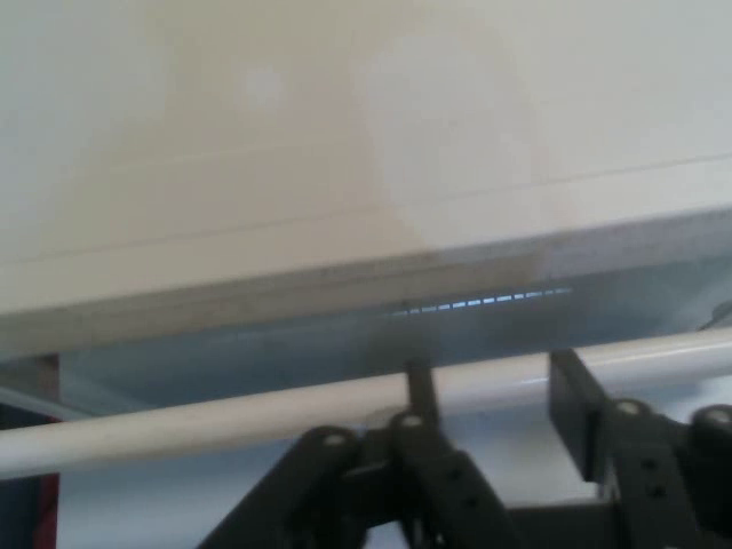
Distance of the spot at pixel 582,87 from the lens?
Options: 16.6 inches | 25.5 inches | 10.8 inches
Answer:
10.8 inches
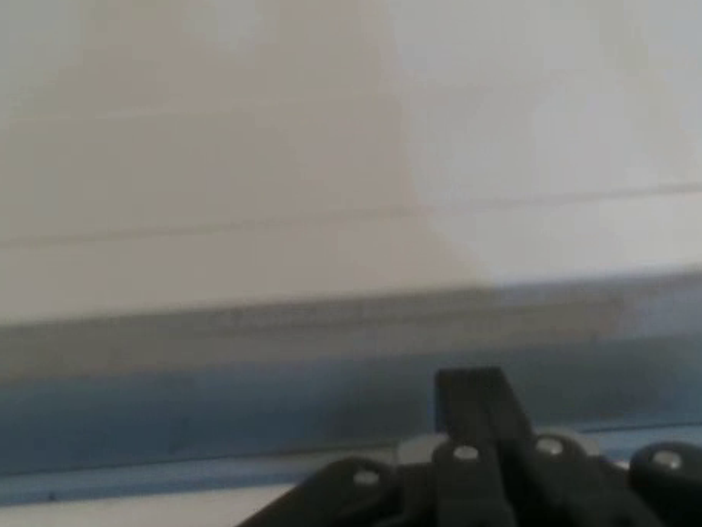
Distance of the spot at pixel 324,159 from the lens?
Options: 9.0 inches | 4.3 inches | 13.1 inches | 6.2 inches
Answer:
9.0 inches
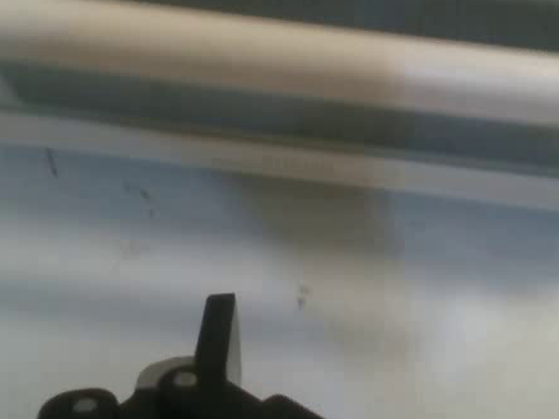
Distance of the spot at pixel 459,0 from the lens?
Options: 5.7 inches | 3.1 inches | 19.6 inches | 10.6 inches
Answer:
10.6 inches
